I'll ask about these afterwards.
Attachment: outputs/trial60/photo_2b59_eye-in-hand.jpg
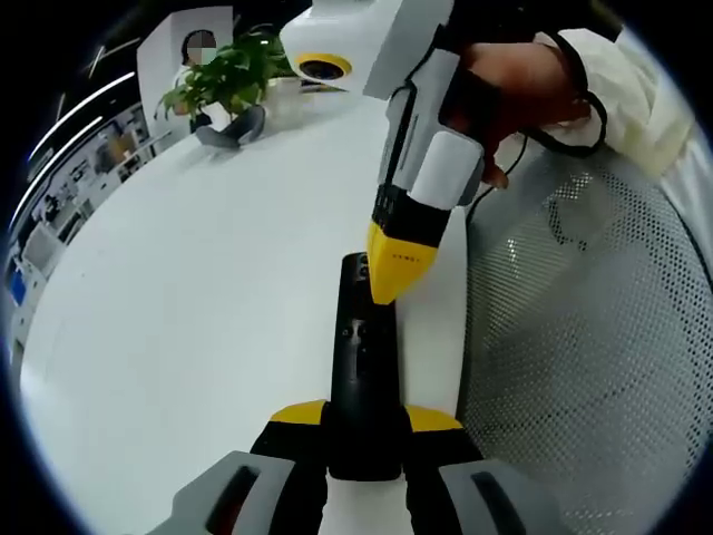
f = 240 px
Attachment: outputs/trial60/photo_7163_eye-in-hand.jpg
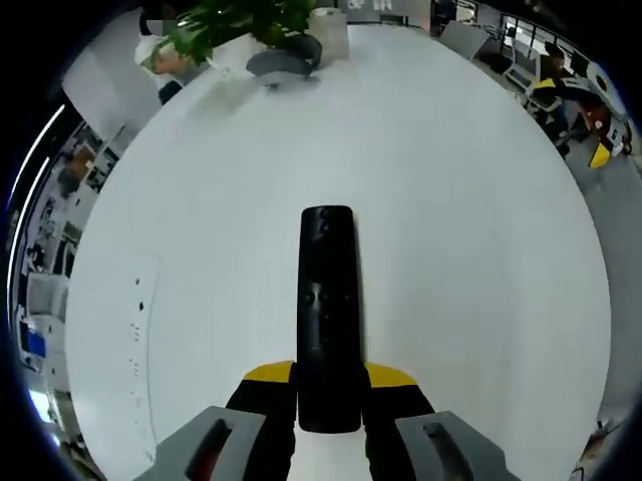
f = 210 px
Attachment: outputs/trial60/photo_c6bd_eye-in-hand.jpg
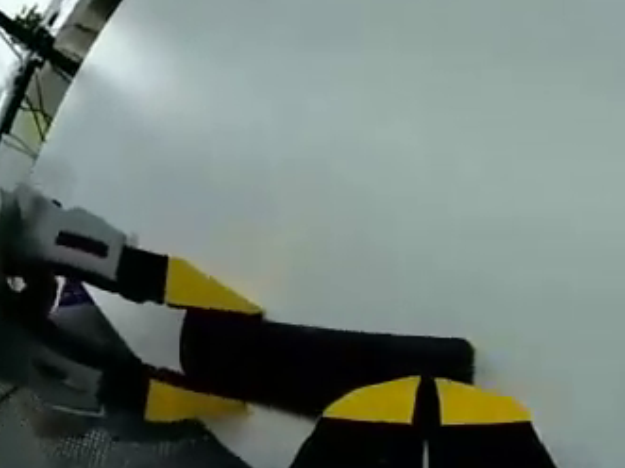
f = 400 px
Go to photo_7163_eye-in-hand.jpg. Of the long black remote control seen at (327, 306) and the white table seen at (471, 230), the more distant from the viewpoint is the white table.
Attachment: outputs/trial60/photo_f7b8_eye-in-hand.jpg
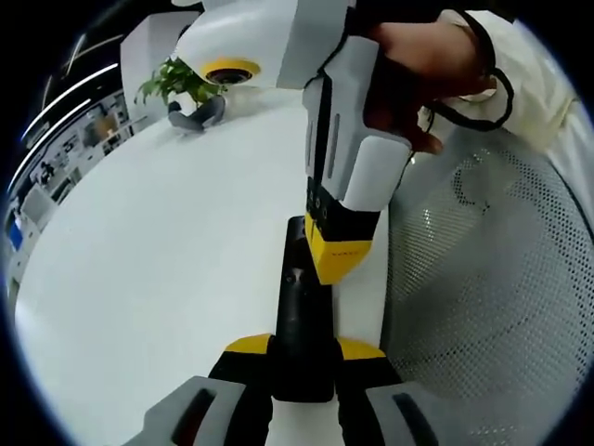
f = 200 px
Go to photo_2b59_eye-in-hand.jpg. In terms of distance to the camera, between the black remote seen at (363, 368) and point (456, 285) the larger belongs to point (456, 285).
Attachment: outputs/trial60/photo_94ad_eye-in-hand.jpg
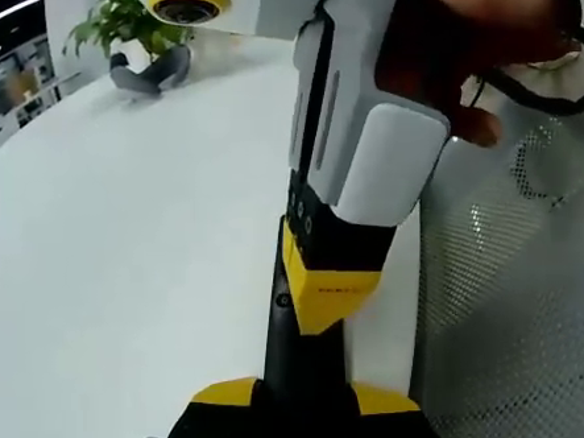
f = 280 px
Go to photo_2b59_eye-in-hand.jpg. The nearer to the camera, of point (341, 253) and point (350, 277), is point (350, 277).
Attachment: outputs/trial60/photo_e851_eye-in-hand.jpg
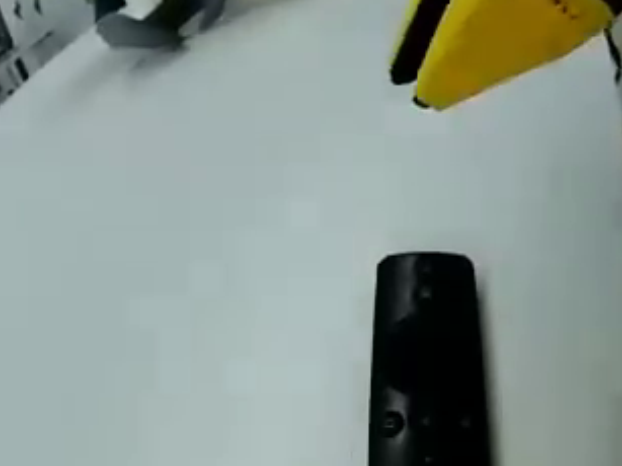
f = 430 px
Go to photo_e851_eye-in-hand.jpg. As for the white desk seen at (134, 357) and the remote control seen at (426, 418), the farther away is the white desk.
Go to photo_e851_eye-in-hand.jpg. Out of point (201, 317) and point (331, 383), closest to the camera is point (331, 383).
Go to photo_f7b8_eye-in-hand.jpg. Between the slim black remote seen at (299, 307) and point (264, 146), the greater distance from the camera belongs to point (264, 146).
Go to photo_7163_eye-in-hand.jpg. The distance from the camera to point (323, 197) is 18 cm.
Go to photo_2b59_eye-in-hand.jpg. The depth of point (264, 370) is 13 cm.
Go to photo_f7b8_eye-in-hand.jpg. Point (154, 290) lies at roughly 14 cm from the camera.
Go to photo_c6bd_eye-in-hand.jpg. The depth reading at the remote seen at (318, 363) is 15 cm.
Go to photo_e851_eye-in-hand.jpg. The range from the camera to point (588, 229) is 16 cm.
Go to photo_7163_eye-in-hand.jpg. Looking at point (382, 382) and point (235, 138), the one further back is point (235, 138).
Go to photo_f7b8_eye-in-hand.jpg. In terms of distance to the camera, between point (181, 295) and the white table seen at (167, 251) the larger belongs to the white table seen at (167, 251).
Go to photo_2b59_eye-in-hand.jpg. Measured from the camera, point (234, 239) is 21 cm away.
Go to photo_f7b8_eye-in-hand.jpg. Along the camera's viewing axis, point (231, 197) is 22 cm out.
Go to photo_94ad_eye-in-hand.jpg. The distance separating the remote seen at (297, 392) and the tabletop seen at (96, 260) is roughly 18 cm.
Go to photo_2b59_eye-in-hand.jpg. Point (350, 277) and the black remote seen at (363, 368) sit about 7 cm from each other.
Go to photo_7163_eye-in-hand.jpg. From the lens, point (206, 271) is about 17 cm away.
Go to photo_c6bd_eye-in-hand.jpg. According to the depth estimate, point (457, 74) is 17 cm from the camera.
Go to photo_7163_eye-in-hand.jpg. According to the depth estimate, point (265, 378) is 8 cm from the camera.
